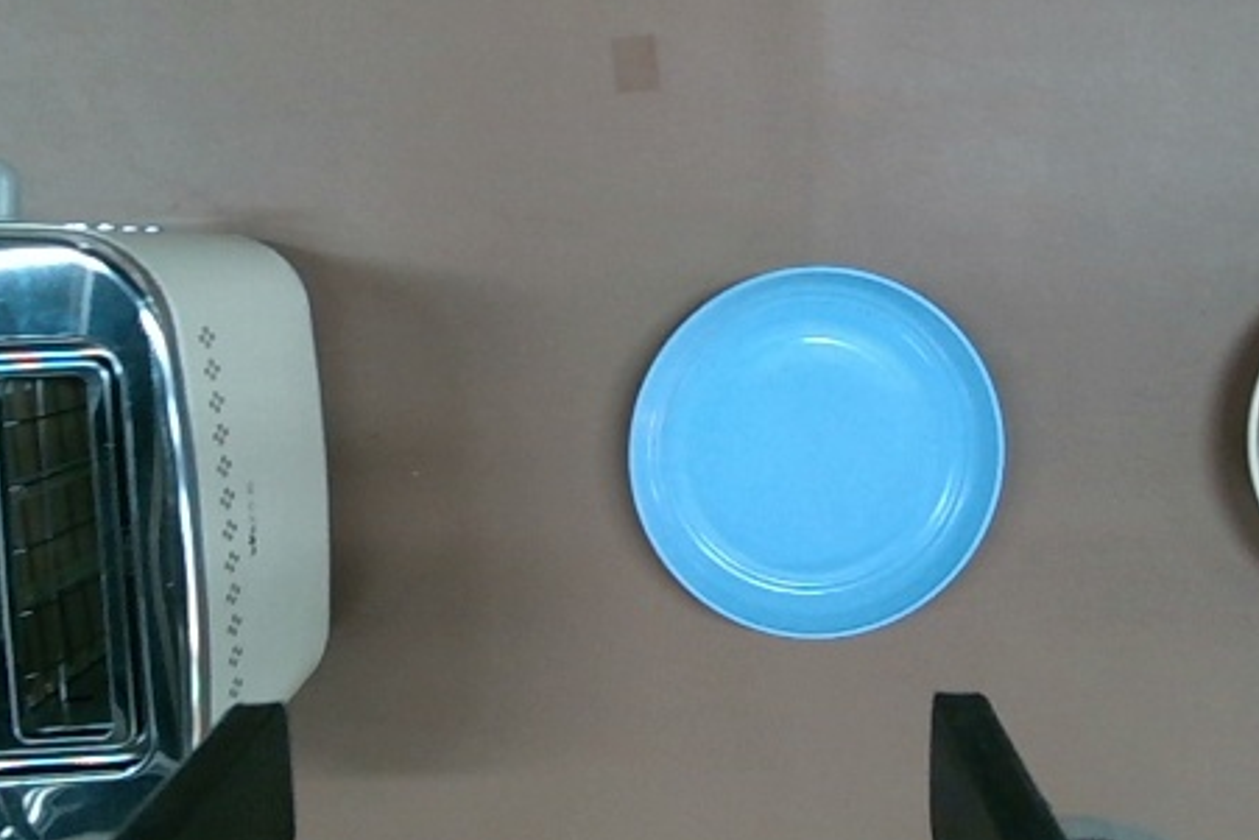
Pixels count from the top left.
> Sorting the image centre and the toaster by x ascending, which comes first, the centre or the object?
the object
> If you had to point to where the toaster is, would you point left or right of centre?
left
